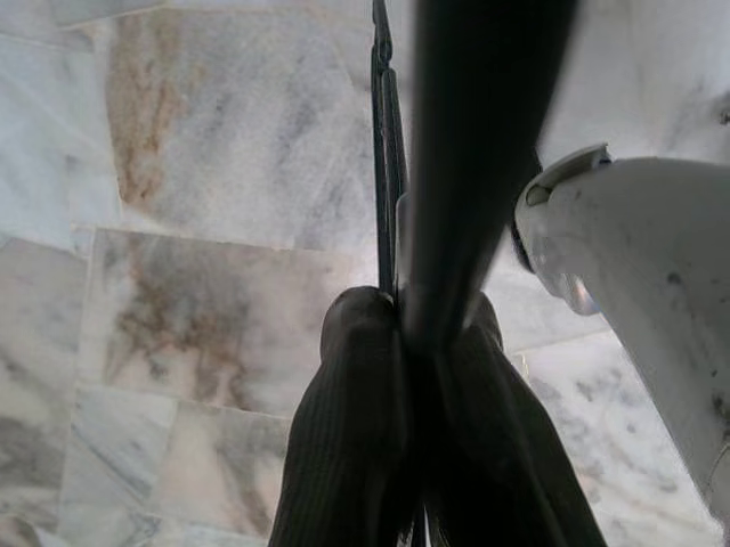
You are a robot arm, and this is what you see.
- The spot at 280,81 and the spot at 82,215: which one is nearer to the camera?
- the spot at 280,81
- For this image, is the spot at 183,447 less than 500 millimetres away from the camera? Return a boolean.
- false
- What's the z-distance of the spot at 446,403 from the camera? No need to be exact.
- approx. 62 millimetres
